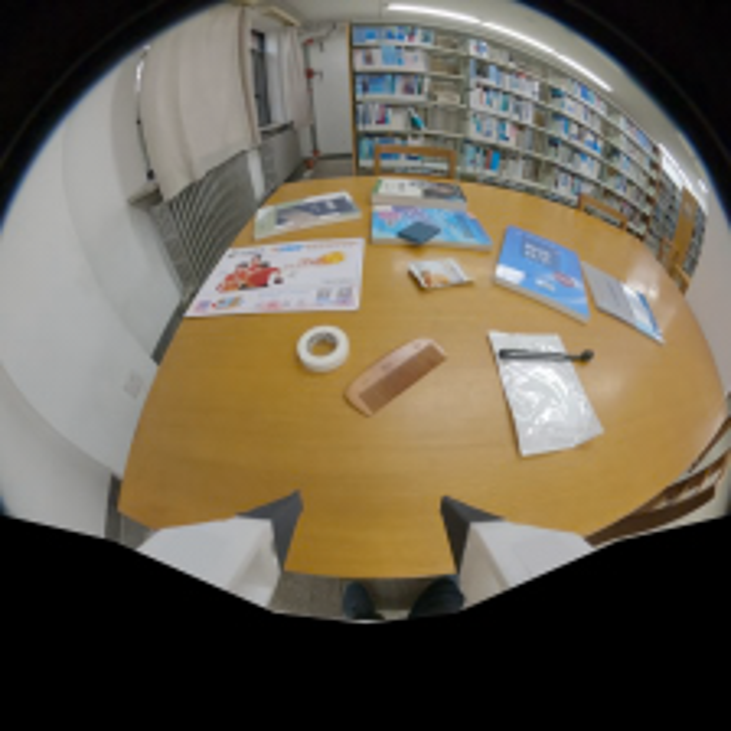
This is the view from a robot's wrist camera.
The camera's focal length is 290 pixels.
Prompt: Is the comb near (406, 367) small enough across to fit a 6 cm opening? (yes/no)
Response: Yes.

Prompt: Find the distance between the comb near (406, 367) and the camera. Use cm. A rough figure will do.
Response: The comb near (406, 367) has a depth from the camera of 35 cm.

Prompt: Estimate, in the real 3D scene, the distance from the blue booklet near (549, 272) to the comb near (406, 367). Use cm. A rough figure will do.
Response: As the crow flies, the blue booklet near (549, 272) to the comb near (406, 367) is 40 cm.

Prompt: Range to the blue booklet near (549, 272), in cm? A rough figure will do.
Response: From the lens, the blue booklet near (549, 272) is about 48 cm away.

